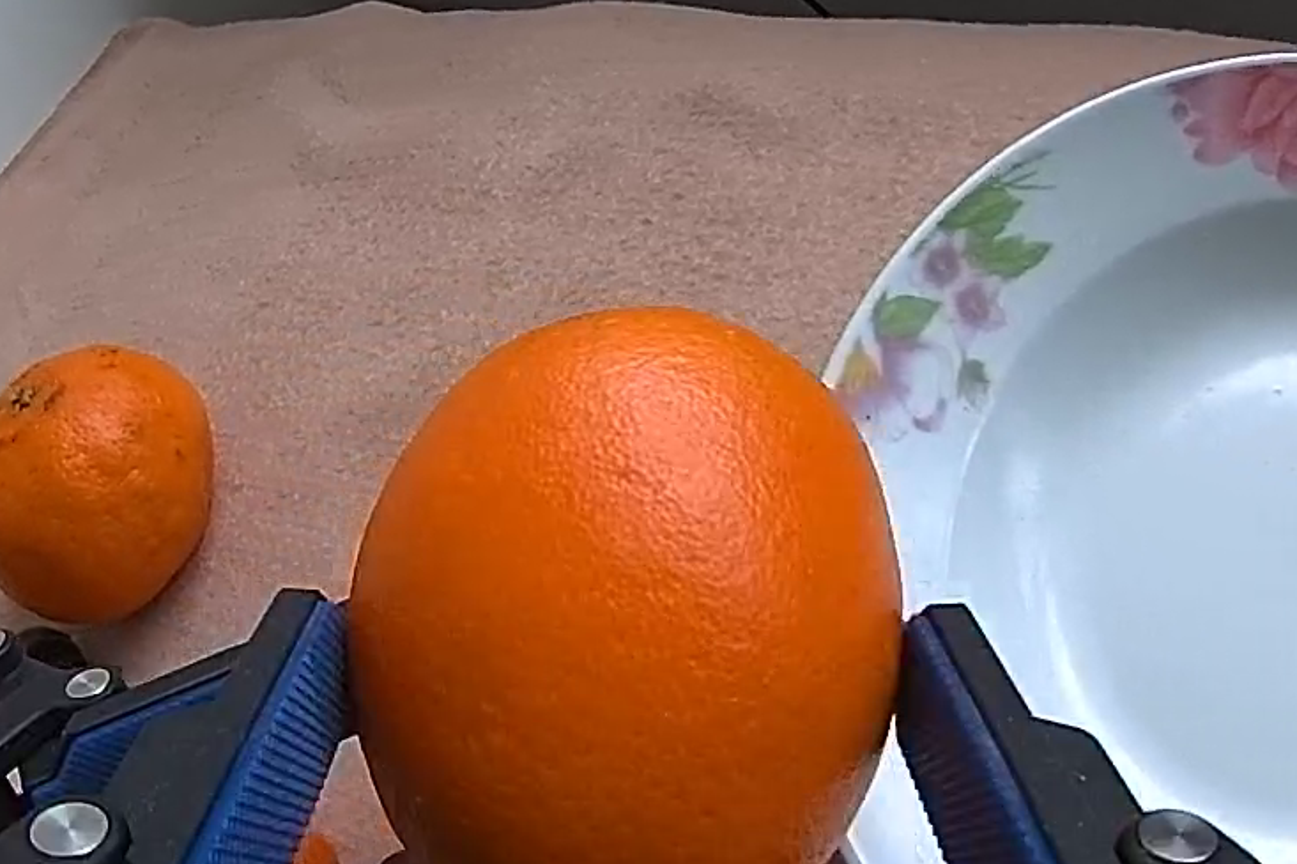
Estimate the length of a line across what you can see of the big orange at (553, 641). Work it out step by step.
Real size ≈ 5.8 cm
Edges: (350, 661), (899, 609)
Size in pixels = √((899 − 350)² + (661 − 609)²) = 551 px
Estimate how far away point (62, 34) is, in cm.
45.1
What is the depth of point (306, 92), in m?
0.363
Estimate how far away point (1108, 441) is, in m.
0.178
